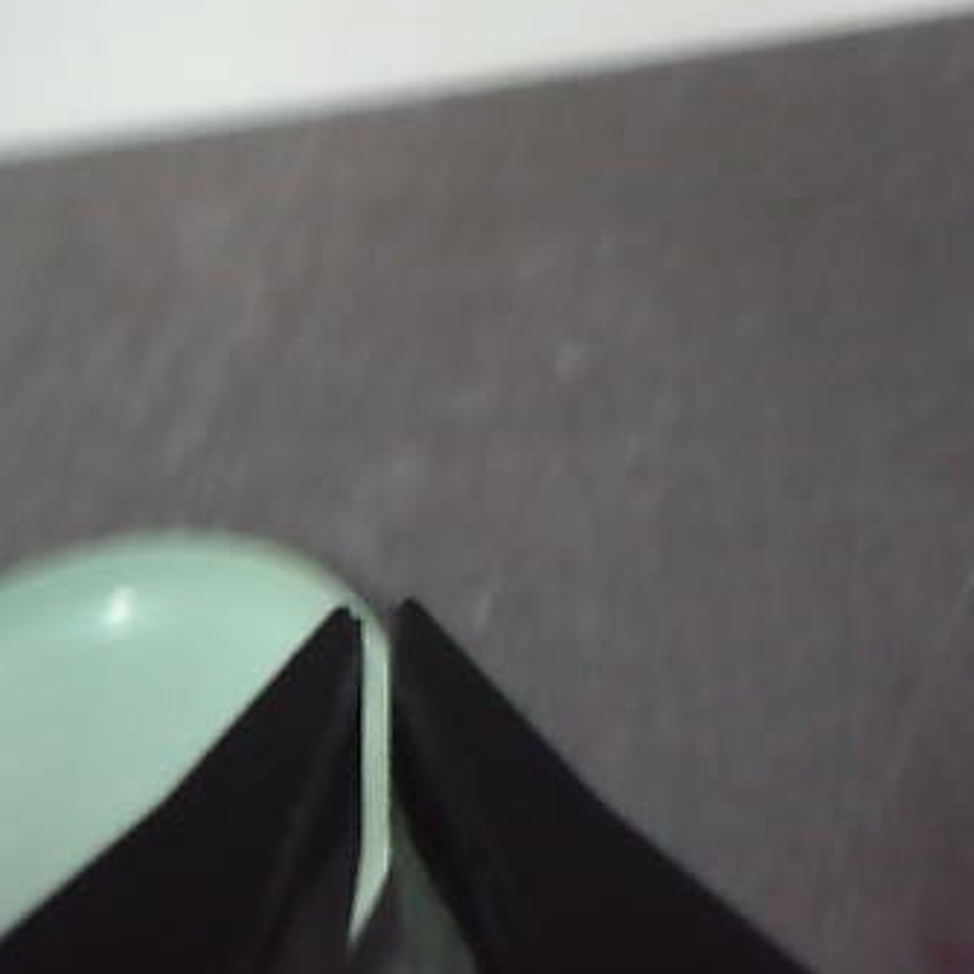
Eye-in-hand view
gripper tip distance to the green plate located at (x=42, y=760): 332 mm
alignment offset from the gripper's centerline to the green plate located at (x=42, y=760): left 105 mm and down 207 mm
